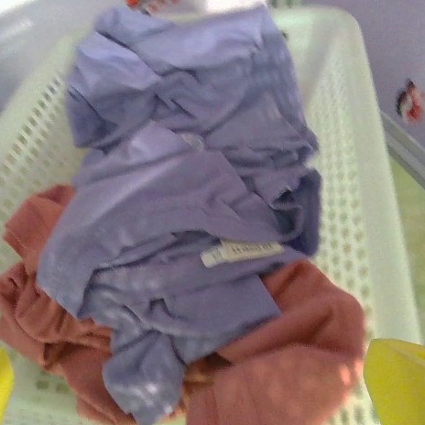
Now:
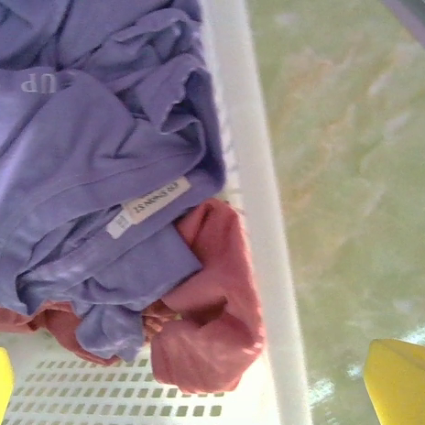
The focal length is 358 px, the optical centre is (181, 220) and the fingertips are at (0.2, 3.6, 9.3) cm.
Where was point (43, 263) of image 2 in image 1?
[127, 266]
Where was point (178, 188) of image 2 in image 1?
[272, 249]
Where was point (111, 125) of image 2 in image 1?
[233, 185]
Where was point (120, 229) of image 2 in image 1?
[213, 260]
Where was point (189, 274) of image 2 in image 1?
[266, 318]
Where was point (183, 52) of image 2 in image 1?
[298, 167]
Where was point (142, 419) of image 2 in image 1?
out of view
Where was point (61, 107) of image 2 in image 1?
[202, 159]
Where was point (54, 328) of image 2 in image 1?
[69, 365]
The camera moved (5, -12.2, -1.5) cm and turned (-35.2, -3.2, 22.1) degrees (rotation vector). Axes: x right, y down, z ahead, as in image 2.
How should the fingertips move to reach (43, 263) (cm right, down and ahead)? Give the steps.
Match in image 1: (127, 266)
Lens distortion: small
Corrected for the turn = (127, 266) rotated by (35.2, 3.2, -22.1) degrees = (120, 53)
Parallax in y = 53 − 263 = -210 px
Pixels from centre = 53 − 220 = -167 px
Depth = (focal length × move down − pixels from centre × move ahead) / parallax = (358 × (-12.2) − (-167) × (-1.5)) / (-210) = (-4367.6 − 250.5) / (-210) = -4618.1 / (-210) = 22.0 cm
Right of the camera = (x − centre x) × depth / focal length = (43 − 181) × 22.0 / 358 = -8.5 cm
Down from the camera = (y − centre y) × depth / focal length = (263 − 220) × 22.0 / 358 = 2.6 cm
From the fingertips = (right, down, depth) − fingertips = (-8.5, 2.6, 22.0) − (0.2, 3.6, 9.3) = (-8.7, -1.0, 12.7) cm
Would the fingertips close on that exact spot? no
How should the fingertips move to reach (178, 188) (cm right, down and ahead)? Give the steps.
Match in image 1: (272, 249)
Lens distortion: small
Corrected for the turn = (272, 249) rotated by (35.2, 3.2, -22.1) degrees = (270, -40)
Parallax in y = -40 − 188 = -228 px
Pixels from centre = -40 − 220 = -260 px
Depth = (focal length × move down − pixels from centre × move ahead) / parallax = (358 × (-12.2) − (-260) × (-1.5)) / (-228) = (-4367.6 − 390) / (-228) = -4757.6 / (-228) = 20.9 cm
Right of the camera = (x − centre x) × depth / focal length = (178 − 181) × 20.9 / 358 = -0.2 cm
Down from the camera = (y − centre y) × depth / focal length = (188 − 220) × 20.9 / 358 = -1.9 cm
From the fingertips = (right, down, depth) − fingertips = (-0.2, -1.9, 20.9) − (0.2, 3.6, 9.3) = (-0.4, -5.5, 11.6) cm
Would the fingertips close on that exact spot? no
